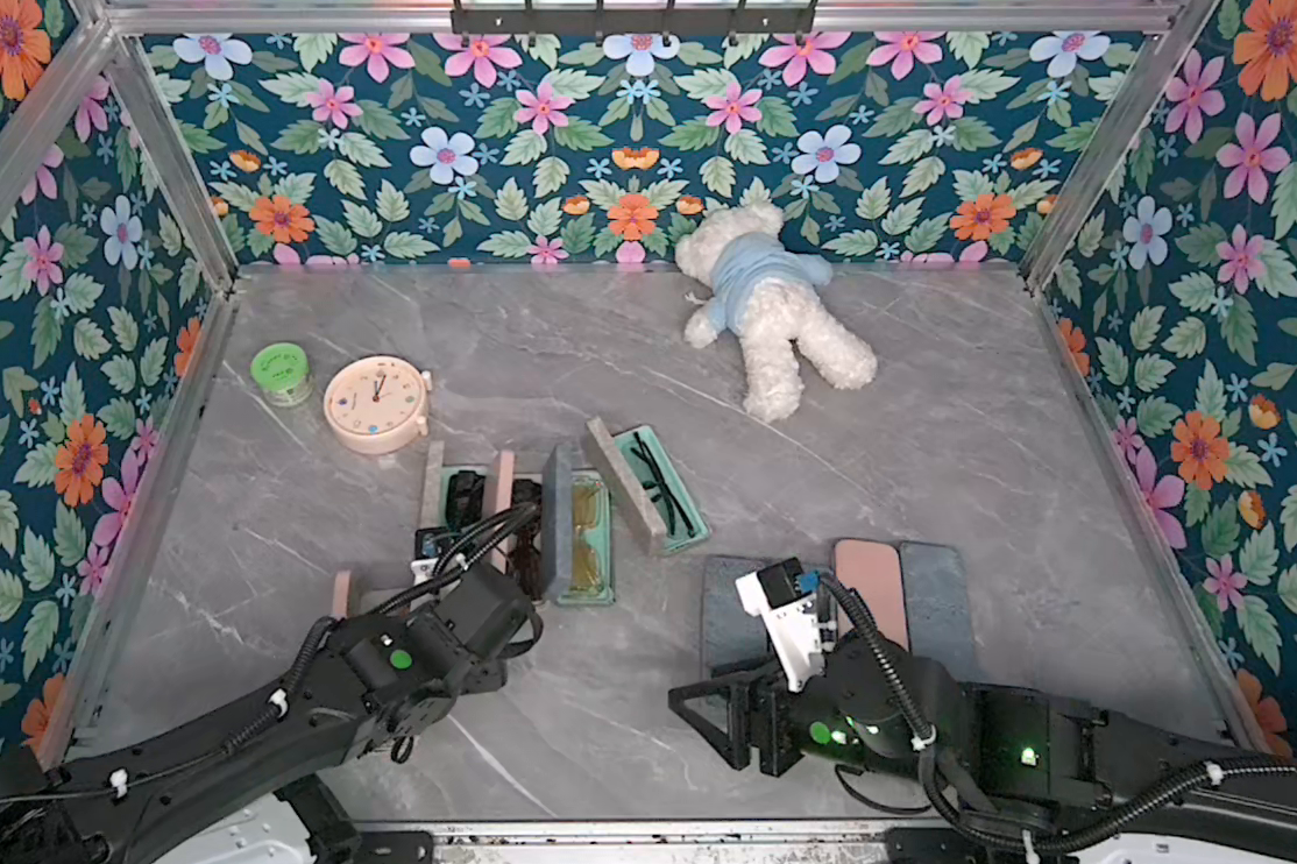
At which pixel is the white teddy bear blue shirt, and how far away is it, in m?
(753, 281), 1.083 m
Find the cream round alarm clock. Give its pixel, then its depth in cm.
(375, 403), 104.7 cm
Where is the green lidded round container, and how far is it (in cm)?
(281, 370), 105.1 cm
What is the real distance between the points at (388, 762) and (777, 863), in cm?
37.0
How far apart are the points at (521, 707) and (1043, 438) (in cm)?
70.1
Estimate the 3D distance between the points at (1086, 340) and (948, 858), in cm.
71.2
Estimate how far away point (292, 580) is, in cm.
93.3
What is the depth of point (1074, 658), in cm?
87.7
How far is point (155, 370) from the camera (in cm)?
110.9
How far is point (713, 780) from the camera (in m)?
0.806
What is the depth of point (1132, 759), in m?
0.521
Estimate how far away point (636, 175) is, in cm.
115.0
